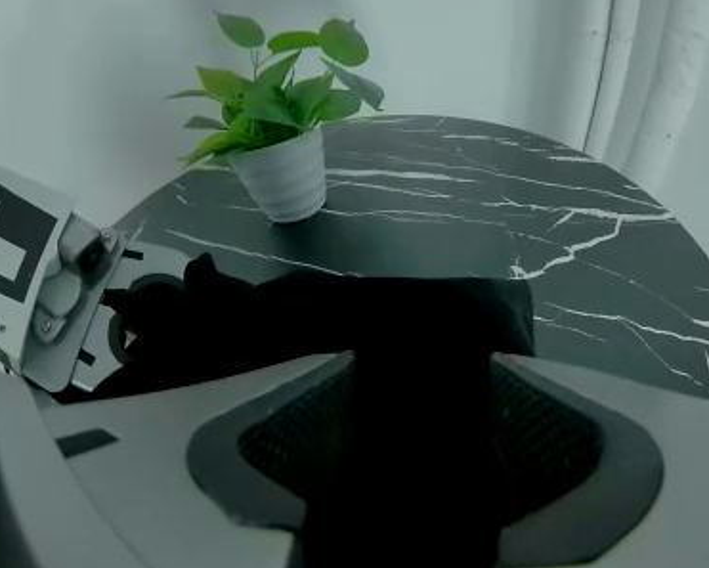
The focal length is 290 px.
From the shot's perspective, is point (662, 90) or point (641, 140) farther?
point (641, 140)

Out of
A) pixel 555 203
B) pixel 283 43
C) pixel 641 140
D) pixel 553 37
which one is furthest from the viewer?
pixel 553 37

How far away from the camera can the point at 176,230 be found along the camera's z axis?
370mm

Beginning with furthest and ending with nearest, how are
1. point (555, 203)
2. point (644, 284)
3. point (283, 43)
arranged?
point (555, 203) > point (283, 43) > point (644, 284)

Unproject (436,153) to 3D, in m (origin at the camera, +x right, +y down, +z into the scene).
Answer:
(0.117, -0.189, 0.380)

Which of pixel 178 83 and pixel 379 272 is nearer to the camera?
pixel 379 272

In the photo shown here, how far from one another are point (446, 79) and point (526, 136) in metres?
0.331

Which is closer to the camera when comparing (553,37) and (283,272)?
(283,272)

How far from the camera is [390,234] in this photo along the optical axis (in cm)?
28.4

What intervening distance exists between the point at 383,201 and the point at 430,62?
1.579 ft

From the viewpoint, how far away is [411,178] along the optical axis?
0.346 metres

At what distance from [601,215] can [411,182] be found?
22.8 cm

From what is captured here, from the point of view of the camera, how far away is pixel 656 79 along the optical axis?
23.4 cm

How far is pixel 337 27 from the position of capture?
0.212m

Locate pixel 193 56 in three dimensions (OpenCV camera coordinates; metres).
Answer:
(-0.310, -0.380, 0.400)

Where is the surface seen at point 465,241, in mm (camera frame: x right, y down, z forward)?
(104, -38, 256)

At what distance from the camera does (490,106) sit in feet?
2.134

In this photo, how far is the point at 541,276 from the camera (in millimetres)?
210

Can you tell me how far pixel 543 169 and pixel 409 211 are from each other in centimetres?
20.2

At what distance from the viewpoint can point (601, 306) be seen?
0.583ft

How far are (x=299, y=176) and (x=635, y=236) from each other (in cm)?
35.5

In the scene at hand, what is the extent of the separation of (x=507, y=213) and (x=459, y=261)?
0.292 feet

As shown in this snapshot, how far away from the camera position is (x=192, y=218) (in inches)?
15.01
